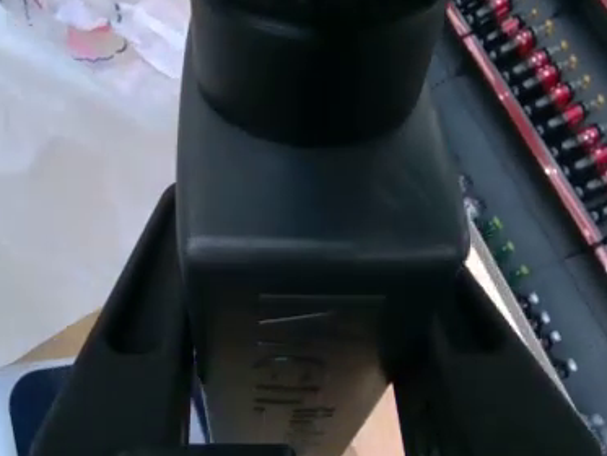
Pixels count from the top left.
> Depth check: is pixel [88, 20] in front of pixel [231, 135] from the camera's point of view?
No
> Which is the far one, pixel [191, 144] or pixel [280, 388]?
pixel [280, 388]
> For this image, is pixel [345, 352] less than 6 centimetres away from the camera?
No
